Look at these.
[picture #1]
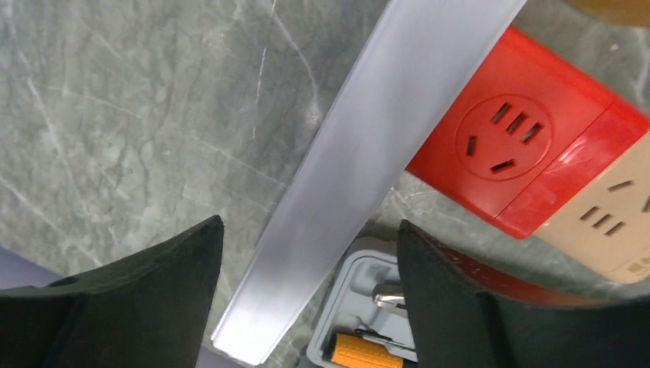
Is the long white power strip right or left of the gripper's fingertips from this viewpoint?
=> right
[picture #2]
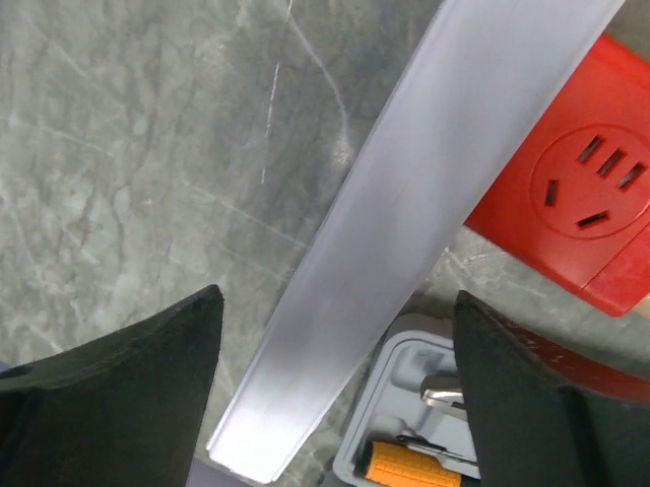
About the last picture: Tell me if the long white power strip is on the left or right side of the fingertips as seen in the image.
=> right
